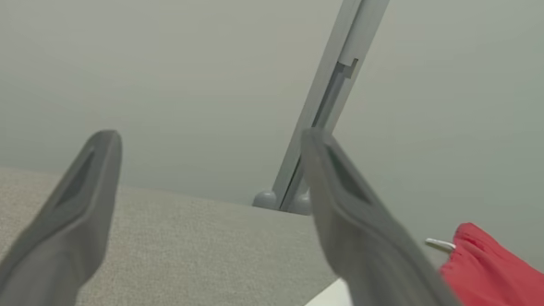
Estimate the distance between the camera and the surface at column 220, row 281. Tell me briefly. -> About 35.0 centimetres from the camera.
So how far is the surface at column 380, row 222 from the surface at column 510, row 230? Answer in a sentence. -> That's roughly 105.6 centimetres.
closer to camera: the surface at column 204, row 97 or the surface at column 424, row 89? Answer in a sentence. -> It looks like the surface at column 204, row 97 is nearer.
Checking: how far is the surface at column 413, row 185 from my camera right now? Answer in a sentence. -> The surface at column 413, row 185 sits about 89.8 centimetres away.
How much farther away does the surface at column 388, row 37 sit than the surface at column 380, row 222? Tell me briefly. -> Something like 65.4 centimetres.
distance camera the surface at column 510, row 230
Tell me briefly. -> 102.1 centimetres from the camera.
